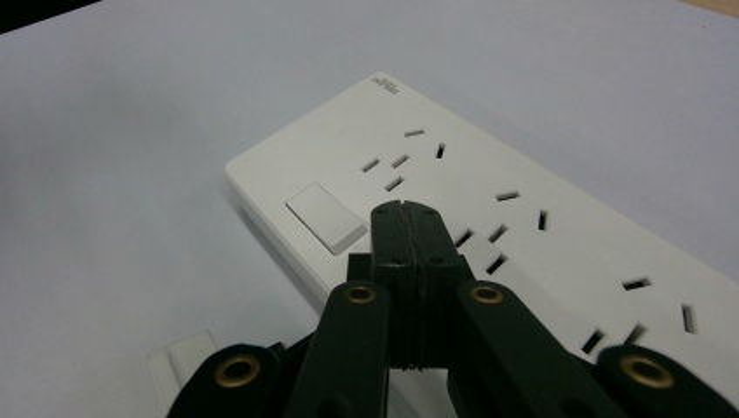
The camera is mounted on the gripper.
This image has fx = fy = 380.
Q1. Report the point-to-point distance between the spot at pixel x=375, y=145 and the spot at pixel x=591, y=131.
A) 4.1 inches
B) 0.8 inches
C) 2.4 inches
D) 1.4 inches
A1. A)

Q2. Let me check the distance from the spot at pixel x=441, y=140 to the spot at pixel x=189, y=26.
A) 2.4 inches
B) 8.6 inches
C) 3.7 inches
D) 5.6 inches
A2. B)

Q3. Say which is nearer to the lens: the spot at pixel x=591, y=131 or the spot at pixel x=375, y=145.
A) the spot at pixel x=591, y=131
B) the spot at pixel x=375, y=145
A3. B)

Q4. Can you tell me whether the spot at pixel x=189, y=26 or the spot at pixel x=441, y=140 is closer to the camera?
A) the spot at pixel x=441, y=140
B) the spot at pixel x=189, y=26
A4. A)

Q5. Camera distance of the spot at pixel x=133, y=342?
A) 10.3 inches
B) 5.2 inches
A5. B)

Q6. How far apart, point to point, are the spot at pixel x=474, y=150 and the spot at pixel x=295, y=201?
A) 5.0 inches
B) 2.7 inches
C) 0.8 inches
D) 1.4 inches
A6. B)

Q7. What distance is the spot at pixel x=474, y=150 from the camera at?
A) 3.6 inches
B) 2.4 inches
C) 1.6 inches
D) 5.5 inches
A7. D)

Q8. How far back from the lens is the spot at pixel x=295, y=201?
A) 5.2 inches
B) 7.5 inches
A8. A)

